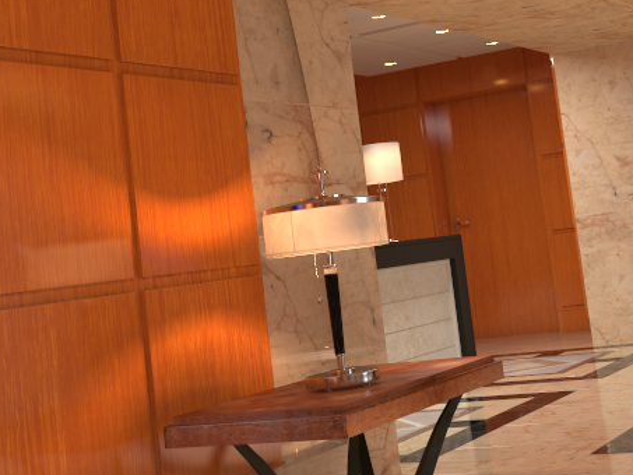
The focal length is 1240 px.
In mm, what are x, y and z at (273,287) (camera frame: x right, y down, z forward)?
(-181, 207, 5388)

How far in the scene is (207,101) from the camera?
16.6ft

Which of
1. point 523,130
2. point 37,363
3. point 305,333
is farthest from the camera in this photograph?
point 523,130

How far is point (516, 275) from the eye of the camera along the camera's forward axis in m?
13.6

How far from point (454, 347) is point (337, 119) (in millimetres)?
4800

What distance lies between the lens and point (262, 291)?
5.23 metres

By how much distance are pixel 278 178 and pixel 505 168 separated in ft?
27.6

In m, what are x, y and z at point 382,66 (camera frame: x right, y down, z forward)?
(0.66, -1.72, 12.40)

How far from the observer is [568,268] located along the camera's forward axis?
1291 cm

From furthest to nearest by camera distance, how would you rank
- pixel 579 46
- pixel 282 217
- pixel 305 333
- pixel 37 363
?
pixel 579 46
pixel 305 333
pixel 282 217
pixel 37 363

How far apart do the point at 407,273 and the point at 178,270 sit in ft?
17.2

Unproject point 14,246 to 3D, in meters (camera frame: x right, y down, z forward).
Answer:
(-0.96, 0.02, 4.09)

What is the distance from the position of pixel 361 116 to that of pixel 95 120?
9.81 m

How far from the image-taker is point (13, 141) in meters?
4.12

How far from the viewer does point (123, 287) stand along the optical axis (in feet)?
14.9

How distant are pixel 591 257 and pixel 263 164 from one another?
6.62 meters

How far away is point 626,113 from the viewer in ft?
36.6

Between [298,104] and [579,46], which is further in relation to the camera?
[579,46]

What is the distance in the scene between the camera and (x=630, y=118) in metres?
11.1

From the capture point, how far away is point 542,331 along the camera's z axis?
13.5m

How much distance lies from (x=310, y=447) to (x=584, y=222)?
6.51 metres

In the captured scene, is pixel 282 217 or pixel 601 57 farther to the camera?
pixel 601 57

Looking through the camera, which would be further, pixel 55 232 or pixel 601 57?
pixel 601 57
